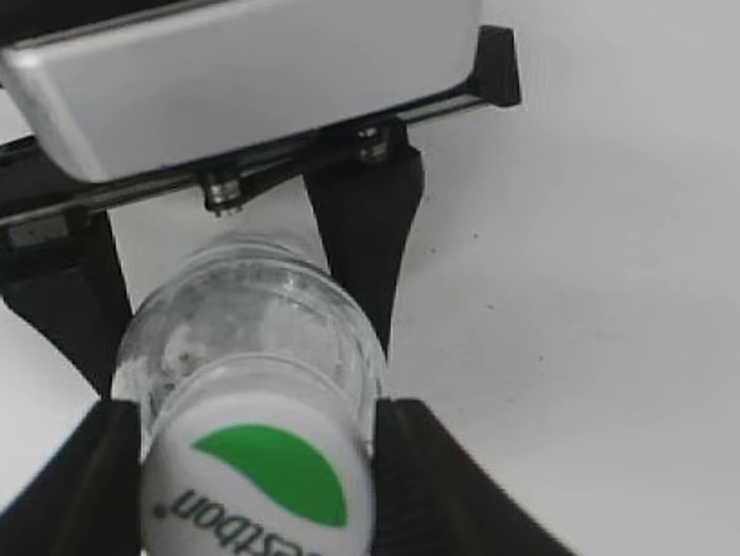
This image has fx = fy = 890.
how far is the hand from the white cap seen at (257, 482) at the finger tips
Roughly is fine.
1 centimetre.
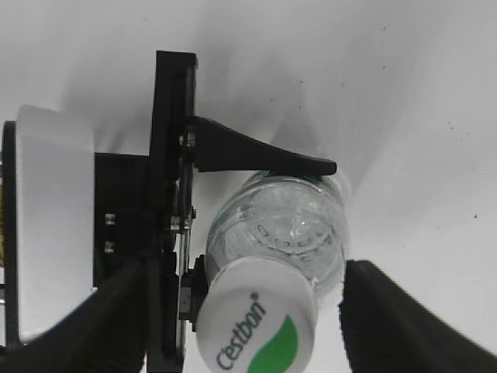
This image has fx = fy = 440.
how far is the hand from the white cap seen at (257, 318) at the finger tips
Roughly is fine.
1 centimetre.
